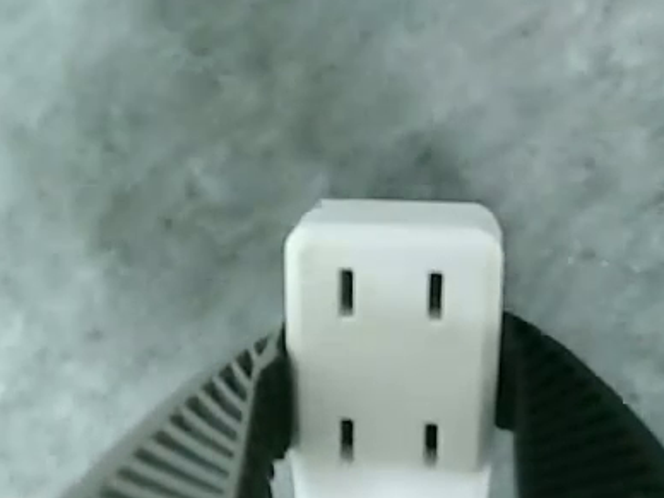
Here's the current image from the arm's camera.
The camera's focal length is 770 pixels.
nearer to lens (the white socket @ <392, 266> / point <242, 156>):
The white socket @ <392, 266>.
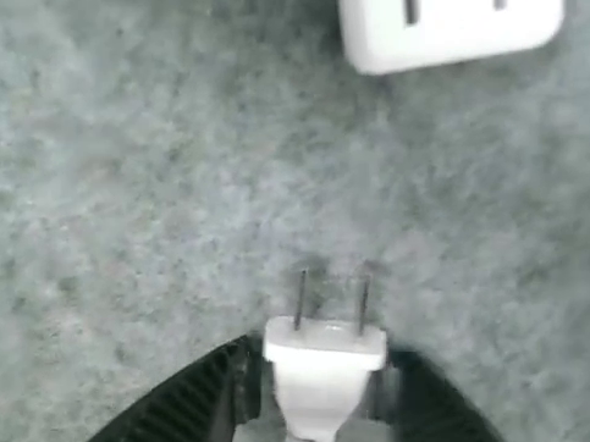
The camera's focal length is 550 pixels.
nearer to lens (point <374, 194> / the socket @ <450, 3>):
The socket @ <450, 3>.
